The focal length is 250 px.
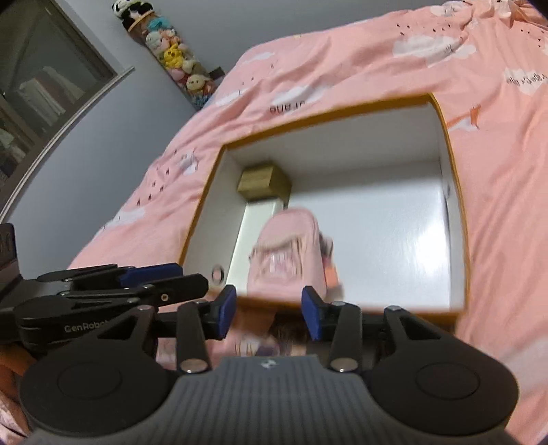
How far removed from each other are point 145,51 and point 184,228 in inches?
84.35

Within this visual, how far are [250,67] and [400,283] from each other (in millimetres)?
949

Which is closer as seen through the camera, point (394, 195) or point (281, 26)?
point (394, 195)

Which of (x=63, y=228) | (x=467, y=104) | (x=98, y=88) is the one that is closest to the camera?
(x=467, y=104)

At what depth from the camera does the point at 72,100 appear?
47.28 inches

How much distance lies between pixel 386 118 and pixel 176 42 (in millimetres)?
2111

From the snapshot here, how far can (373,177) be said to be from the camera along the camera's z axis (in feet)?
1.107

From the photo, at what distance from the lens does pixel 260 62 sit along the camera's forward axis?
851mm

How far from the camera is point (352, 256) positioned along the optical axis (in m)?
0.305

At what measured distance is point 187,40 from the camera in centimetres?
163.3

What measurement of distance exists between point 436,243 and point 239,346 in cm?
27.5

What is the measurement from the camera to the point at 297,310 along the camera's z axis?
10.61 inches

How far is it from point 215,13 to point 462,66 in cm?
186.5

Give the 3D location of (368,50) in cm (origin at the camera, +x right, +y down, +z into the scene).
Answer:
(23.3, -42.6, 46.7)

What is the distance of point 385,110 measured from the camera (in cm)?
24.9

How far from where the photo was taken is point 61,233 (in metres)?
1.073

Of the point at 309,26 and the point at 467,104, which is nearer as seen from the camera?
the point at 467,104

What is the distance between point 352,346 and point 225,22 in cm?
218.4

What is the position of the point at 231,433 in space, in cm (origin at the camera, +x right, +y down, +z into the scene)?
(-0.7, 3.7, 3.5)

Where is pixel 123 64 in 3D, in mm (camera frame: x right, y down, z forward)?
(-1130, -1278, 1426)

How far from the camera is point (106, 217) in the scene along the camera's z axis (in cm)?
134.5

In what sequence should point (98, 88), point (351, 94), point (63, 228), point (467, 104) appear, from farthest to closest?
point (98, 88) > point (63, 228) > point (351, 94) > point (467, 104)
